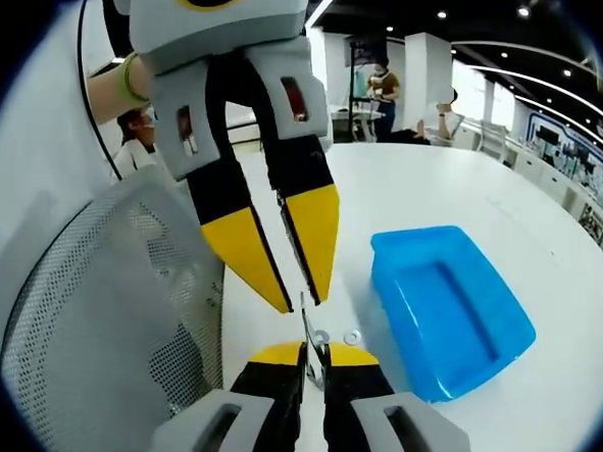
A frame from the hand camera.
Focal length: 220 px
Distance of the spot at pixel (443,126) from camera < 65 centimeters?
No

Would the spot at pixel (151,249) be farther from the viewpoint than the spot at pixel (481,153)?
No

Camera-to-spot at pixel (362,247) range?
27.1 centimeters

